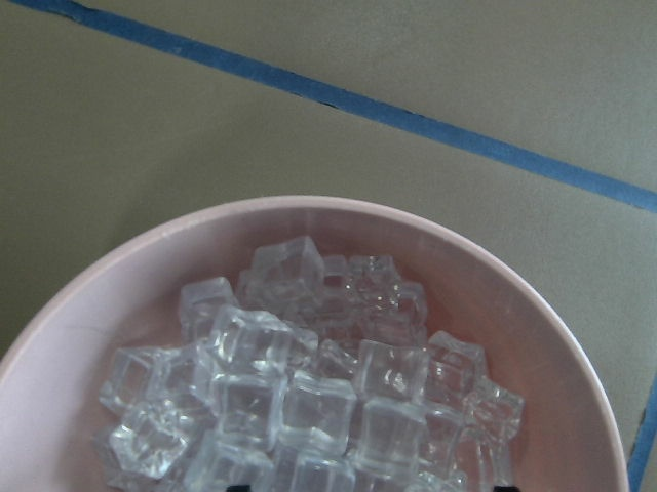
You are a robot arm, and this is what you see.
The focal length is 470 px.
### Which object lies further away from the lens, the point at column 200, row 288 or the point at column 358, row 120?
point at column 358, row 120

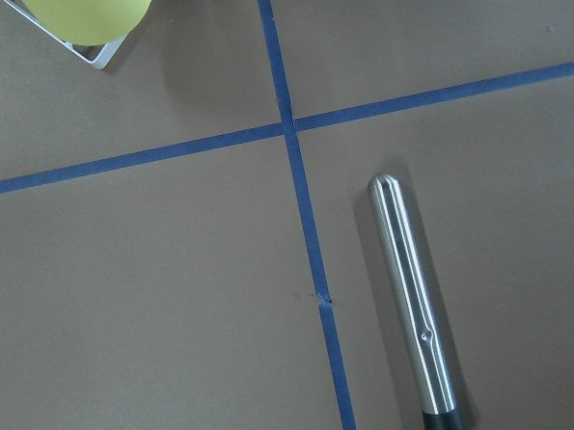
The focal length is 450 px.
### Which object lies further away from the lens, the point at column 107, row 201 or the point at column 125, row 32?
point at column 107, row 201

